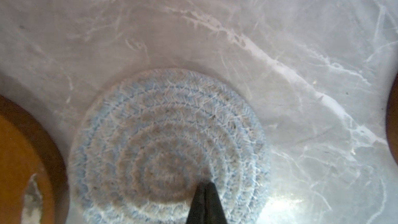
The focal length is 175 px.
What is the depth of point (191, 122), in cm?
9.3
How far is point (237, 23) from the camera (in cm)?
9.4
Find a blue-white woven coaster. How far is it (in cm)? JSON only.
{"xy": [151, 134], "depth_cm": 9.1}
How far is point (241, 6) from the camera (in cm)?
9.3
